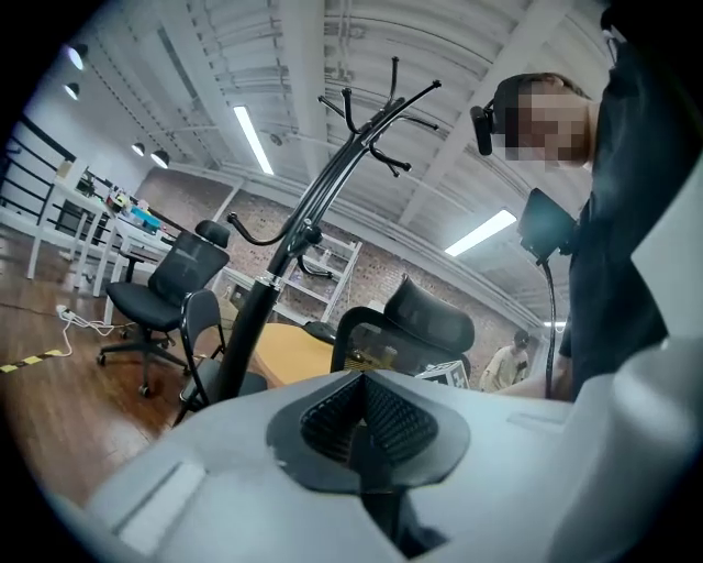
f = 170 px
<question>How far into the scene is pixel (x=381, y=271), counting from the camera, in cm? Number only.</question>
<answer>305.1</answer>
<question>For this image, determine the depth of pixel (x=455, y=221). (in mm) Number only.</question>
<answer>2271</answer>
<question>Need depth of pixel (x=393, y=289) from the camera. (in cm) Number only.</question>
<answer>302.0</answer>
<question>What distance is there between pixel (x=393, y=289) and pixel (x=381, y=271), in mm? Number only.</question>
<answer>413</answer>
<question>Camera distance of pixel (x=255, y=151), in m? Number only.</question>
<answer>1.774</answer>
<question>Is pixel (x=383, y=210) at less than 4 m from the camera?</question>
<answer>yes</answer>
